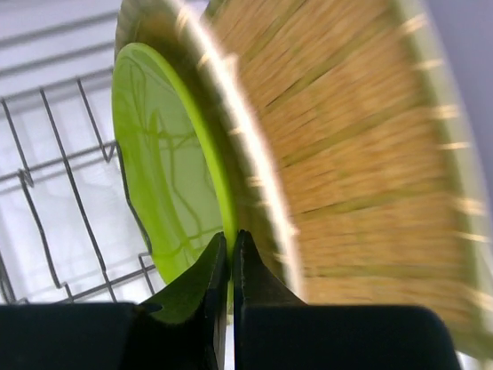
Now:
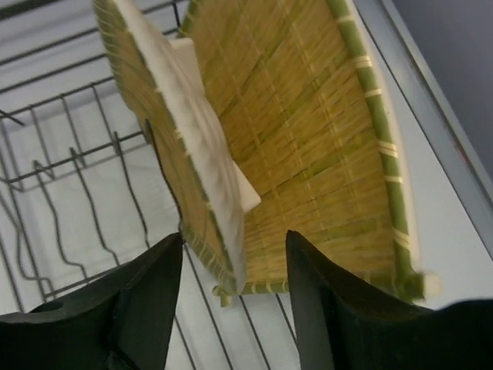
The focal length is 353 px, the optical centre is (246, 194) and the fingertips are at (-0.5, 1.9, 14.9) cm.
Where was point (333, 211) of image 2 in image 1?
[376, 249]
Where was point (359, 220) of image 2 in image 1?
[411, 264]
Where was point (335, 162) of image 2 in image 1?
[385, 202]
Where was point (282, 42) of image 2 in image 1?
[331, 70]
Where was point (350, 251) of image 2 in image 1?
[396, 292]
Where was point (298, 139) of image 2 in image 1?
[338, 171]
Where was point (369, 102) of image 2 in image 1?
[442, 153]
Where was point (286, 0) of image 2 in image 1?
[346, 28]
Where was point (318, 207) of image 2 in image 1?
[355, 242]
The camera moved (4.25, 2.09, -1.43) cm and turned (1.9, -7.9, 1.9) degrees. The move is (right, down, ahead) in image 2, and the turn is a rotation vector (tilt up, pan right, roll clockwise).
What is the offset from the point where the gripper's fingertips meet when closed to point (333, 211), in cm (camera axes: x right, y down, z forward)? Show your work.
Same point in image 1: (376, 249)
Lens distortion: small
With the camera's turn undone = (376, 249) rotated by (-1.9, 7.9, -1.9) degrees = (438, 260)
Parallax in x = 438 − 333 = 105 px
Pixels from centre = 438 − 246 = 192 px
Depth = (focal length × move right − pixels from centre × move ahead) / parallax = (353 × 4.25 − 192 × (-1.43)) / 105 = (1500.25 − (-274.56)) / 105 = 1774.81 / 105 = 16.9 cm
Right of the camera = (x − centre x) × depth / focal length = (333 − 246) × 16.9 / 353 = 4.2 cm
Down from the camera = (y − centre y) × depth / focal length = (211 − 194) × 16.9 / 353 = 0.8 cm
From the fingertips = (right, down, depth) − fingertips = (4.2, 0.8, 16.9) − (-0.5, 1.9, 14.9) = (4.7, -1.1, 2.0) cm
If I closed now, would that point be between the fingertips? no
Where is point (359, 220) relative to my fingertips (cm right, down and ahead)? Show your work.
Same point in image 1: (411, 264)
Lens distortion: small
With the camera's turn undone = (411, 264) rotated by (-1.9, 7.9, -1.9) degrees = (479, 276)
Parallax in x = 479 − 359 = 120 px
Pixels from centre = 479 − 246 = 233 px
Depth = (focal length × move right − pixels from centre × move ahead) / parallax = (353 × 4.25 − 233 × (-1.43)) / 120 = (1500.25 − (-333.19)) / 120 = 1833.44 / 120 = 15.3 cm
Right of the camera = (x − centre x) × depth / focal length = (359 − 246) × 15.3 / 353 = 4.9 cm
Down from the camera = (y − centre y) × depth / focal length = (220 − 194) × 15.3 / 353 = 1.1 cm
From the fingertips = (right, down, depth) − fingertips = (4.9, 1.1, 15.3) − (-0.5, 1.9, 14.9) = (5.4, -0.8, 0.4) cm
If I closed now, would that point be between the fingertips? no
